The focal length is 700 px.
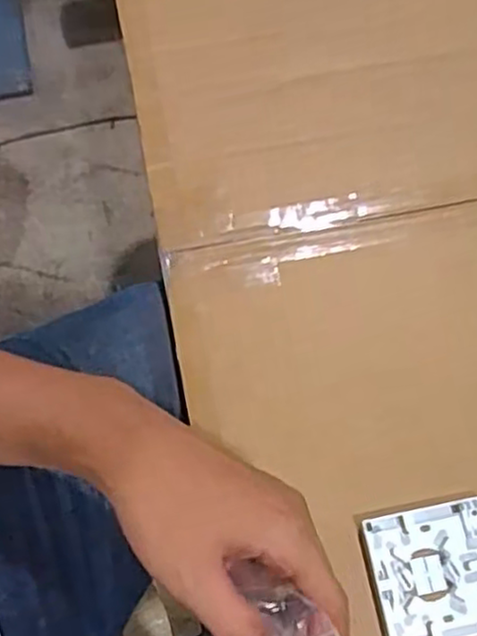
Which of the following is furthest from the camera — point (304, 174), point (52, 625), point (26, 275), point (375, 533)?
point (26, 275)

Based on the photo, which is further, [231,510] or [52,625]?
[52,625]

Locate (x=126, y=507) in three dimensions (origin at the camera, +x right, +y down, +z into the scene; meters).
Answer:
(-0.052, 0.090, 0.323)

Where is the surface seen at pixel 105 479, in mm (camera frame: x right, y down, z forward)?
(-63, 78, 327)

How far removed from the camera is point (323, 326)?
0.518 metres

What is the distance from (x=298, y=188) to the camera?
1.828ft

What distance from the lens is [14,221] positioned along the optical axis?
4.616 ft

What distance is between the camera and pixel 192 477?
0.331 meters

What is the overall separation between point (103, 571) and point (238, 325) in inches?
7.72

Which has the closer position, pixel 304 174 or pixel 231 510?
pixel 231 510

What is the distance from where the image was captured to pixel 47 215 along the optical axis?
55.93 inches

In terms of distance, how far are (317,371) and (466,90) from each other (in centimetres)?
27.2

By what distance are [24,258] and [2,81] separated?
0.386 metres

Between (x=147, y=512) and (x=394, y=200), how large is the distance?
335 millimetres

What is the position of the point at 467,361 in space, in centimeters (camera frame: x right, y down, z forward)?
(17.0, 3.4, 50.6)

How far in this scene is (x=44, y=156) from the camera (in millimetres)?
1465

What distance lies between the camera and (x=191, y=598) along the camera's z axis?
0.303 m

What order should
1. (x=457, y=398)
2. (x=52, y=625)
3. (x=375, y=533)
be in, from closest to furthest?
(x=52, y=625), (x=375, y=533), (x=457, y=398)

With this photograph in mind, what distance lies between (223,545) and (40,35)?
4.814ft

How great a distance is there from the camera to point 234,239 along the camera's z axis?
0.542m

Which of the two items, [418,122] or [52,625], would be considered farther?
[418,122]

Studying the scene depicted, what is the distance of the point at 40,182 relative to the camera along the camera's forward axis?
4.687 ft

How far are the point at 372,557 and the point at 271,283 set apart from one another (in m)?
0.212
